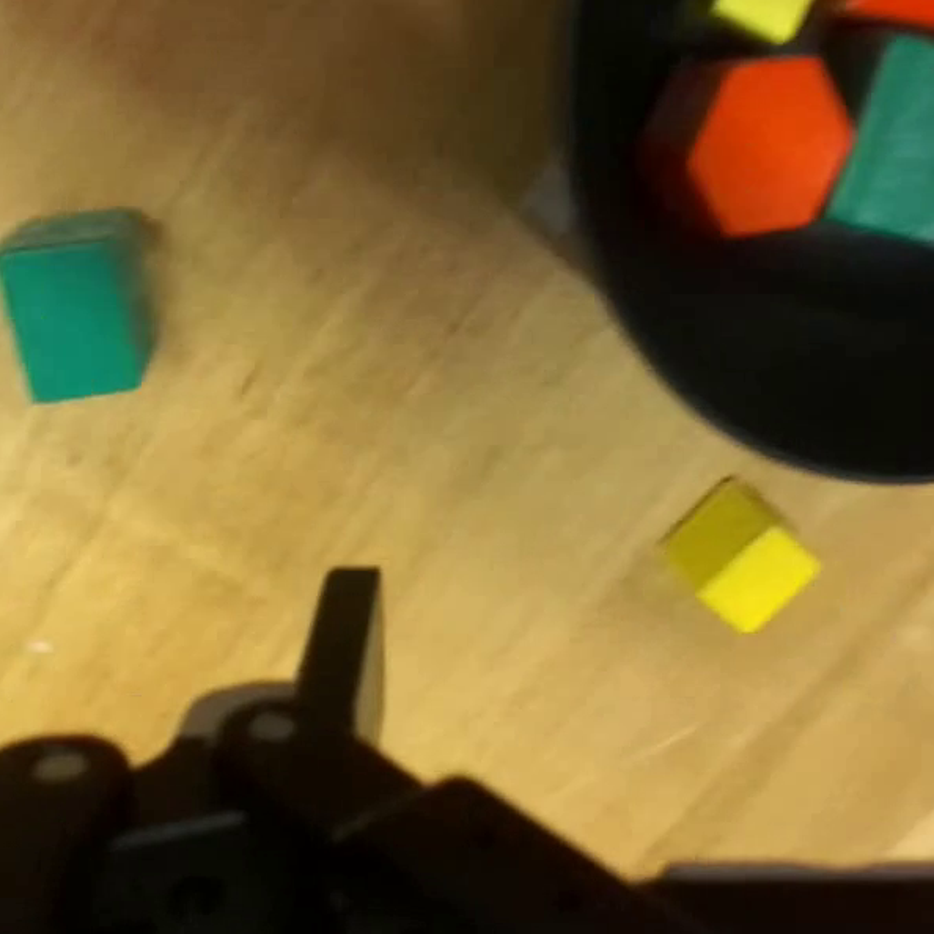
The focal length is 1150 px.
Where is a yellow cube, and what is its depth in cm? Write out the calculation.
Position in the image: (746, 562)
Opposite edges: (691, 507), (783, 607)
Size in the image = sqrt((783 - 691)^2 + (607 - 507)^2) = 136 px
True size: about 3.7 cm
Depth = focal length * true size / size in the image = 1150 * 3.7 / 136 = 31.3 cm
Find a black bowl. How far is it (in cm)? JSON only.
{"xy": [903, 382], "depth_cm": 26.4}
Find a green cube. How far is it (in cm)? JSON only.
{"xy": [73, 312], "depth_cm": 23.8}
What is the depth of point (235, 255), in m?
0.27
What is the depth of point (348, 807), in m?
0.10
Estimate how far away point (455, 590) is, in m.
0.32
